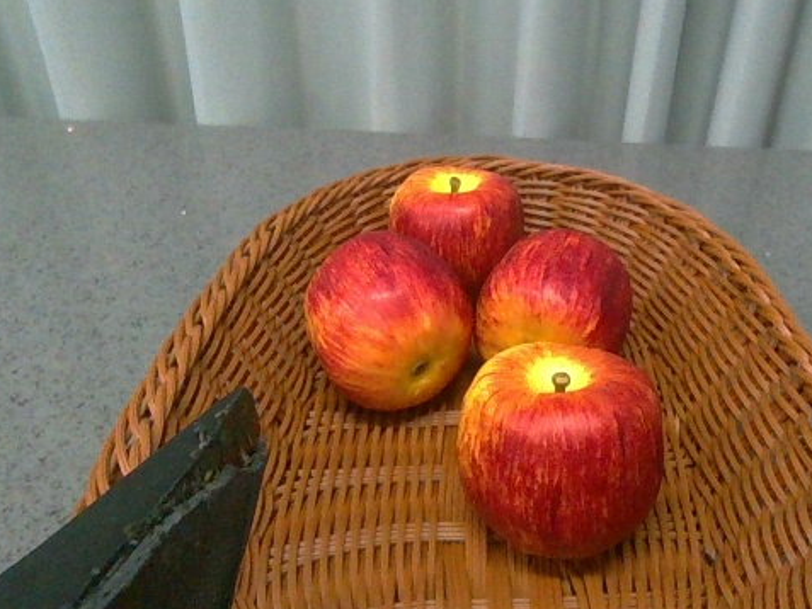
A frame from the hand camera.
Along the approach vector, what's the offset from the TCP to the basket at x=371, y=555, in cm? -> 7.2
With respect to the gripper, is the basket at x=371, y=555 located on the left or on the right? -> left
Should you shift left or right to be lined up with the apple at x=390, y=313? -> left
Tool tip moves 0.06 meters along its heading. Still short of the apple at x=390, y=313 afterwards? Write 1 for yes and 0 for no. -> 1
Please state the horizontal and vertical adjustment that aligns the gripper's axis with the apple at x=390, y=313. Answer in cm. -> left by 4.1 / down by 8.5
